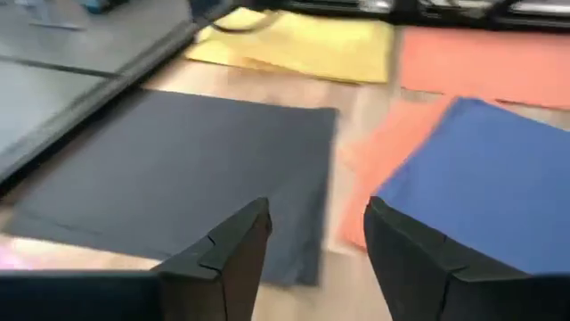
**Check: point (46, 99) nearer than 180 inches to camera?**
yes

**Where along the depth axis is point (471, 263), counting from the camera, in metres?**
0.060

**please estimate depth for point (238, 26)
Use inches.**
23.1

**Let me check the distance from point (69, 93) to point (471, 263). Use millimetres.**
2582

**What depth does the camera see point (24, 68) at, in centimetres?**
231.0

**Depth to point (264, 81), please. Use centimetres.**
43.8

